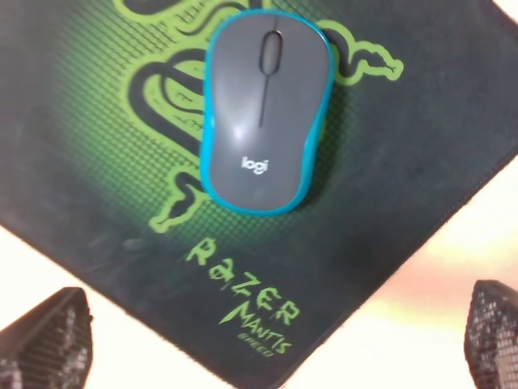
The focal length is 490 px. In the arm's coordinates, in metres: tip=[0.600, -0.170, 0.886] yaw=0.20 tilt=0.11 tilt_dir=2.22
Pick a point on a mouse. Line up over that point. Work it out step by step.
Mouse: at (270, 64)
Going straight down, the gripper lands at: (278, 192)
Offset right in the image ≈ -0.004 m
Offset up in the image ≈ 0.057 m
Image right, in the arm's axes = (cos(yaw), sin(yaw)) = (cos(0.20), sin(0.20)) = (0.980, 0.199)
Image up, in the arm's axes = (-sin(yaw), cos(yaw)) = (-0.199, 0.980)
Move = offset right × image right + offset up × image up = -0.004 × (0.980, 0.199) + 0.057 × (-0.199, 0.980) = (-0.015, 0.055) m
Target = tip + move = (0.600, -0.170) + (-0.015, 0.055) = (0.585, -0.115) m
Length of the move = √((-0.015)² + 0.055²) = 0.057 m
Lined up to begin with (within 0.02 m)? 0.057 ≥ 0.02, so no
